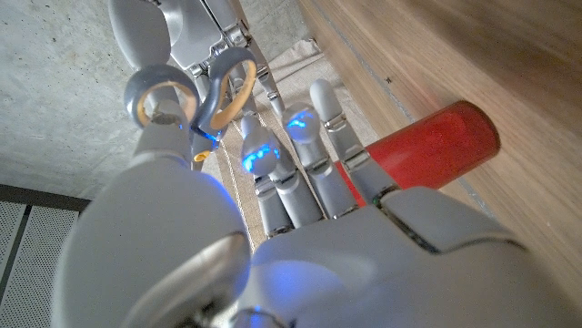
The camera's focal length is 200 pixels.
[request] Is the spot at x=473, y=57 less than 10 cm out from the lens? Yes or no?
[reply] no
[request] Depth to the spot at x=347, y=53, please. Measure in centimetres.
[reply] 47.4
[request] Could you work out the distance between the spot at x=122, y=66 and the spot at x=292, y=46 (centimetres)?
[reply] 66.6
